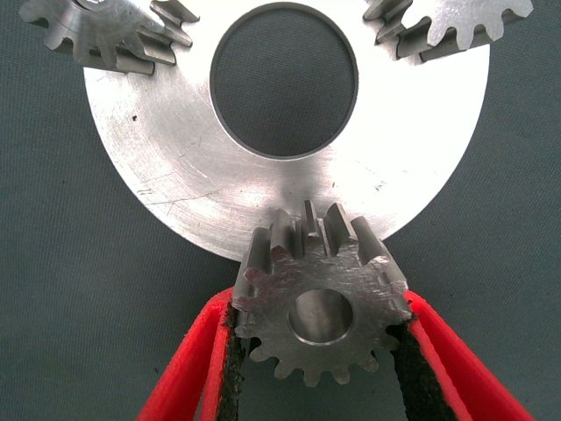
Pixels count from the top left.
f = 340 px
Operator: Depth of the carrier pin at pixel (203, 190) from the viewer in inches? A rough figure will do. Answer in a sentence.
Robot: I don't see the carrier pin anywhere in the frame.
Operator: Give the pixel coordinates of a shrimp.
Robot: No shrimp in view, so I can't say.
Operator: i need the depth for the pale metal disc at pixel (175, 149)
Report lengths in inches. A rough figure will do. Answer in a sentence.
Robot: The distance from the camera to the pale metal disc at pixel (175, 149) is 5 inches.
